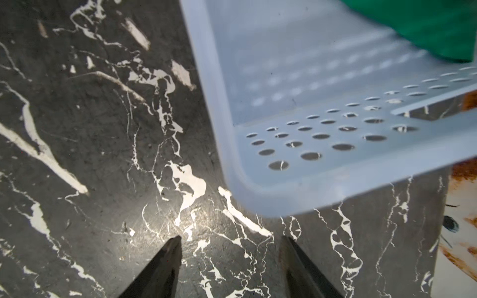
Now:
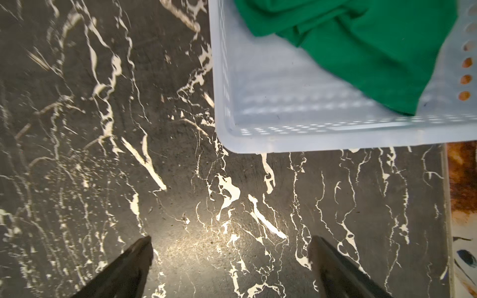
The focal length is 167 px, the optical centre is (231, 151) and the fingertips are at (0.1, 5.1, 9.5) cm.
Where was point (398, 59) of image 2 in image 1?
out of view
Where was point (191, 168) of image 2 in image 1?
[124, 157]
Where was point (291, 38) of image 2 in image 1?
out of view
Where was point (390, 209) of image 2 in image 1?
[393, 187]
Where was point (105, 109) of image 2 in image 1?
out of view
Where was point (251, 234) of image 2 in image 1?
[226, 237]
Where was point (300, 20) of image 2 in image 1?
out of view
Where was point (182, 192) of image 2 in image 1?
[116, 193]
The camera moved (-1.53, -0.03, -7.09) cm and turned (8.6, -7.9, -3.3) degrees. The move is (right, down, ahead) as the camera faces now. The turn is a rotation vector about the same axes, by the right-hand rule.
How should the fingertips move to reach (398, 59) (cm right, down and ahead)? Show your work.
Same point in image 1: out of view, so can't triangulate
Depth by eye ≈ 17.8 cm
Right of the camera ≈ 17.8 cm
Down from the camera ≈ -9.1 cm
From the fingertips = (right, down, depth) − fingertips = (17.8, -9.1, 17.8) − (0.1, 5.1, 9.5) = (17.7, -14.2, 8.3) cm
Would closing now pinch that exact spot? no
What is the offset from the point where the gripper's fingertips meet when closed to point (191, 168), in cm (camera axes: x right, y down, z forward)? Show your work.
Same point in image 1: (124, 157)
Lens distortion: small
With the camera's turn undone = (124, 157) rotated by (-8.6, 7.9, 3.3) degrees = (152, 176)
Parallax in x = 152 − 191 = -39 px
Pixels from centre = 152 − 231 = -79 px
Depth = (focal length × move right − pixels from centre × move ahead) ÷ parallax = (167 × (-1.53) − (-79) × (-7.09)) ÷ (-39) = (-255.51 − 560.11) ÷ (-39) = -815.62 ÷ (-39) = 20.9 cm
Right of the camera = (x − centre x) × depth ÷ focal length = (191 − 231) × 20.9 ÷ 167 = -5.0 cm
Down from the camera = (y − centre y) × depth ÷ focal length = (168 − 151) × 20.9 ÷ 167 = 2.1 cm
From the fingertips = (right, down, depth) − fingertips = (-5.0, 2.1, 20.9) − (0.1, 5.1, 9.5) = (-5.1, -3.0, 11.4) cm
Would closing now pinch that exact spot? no
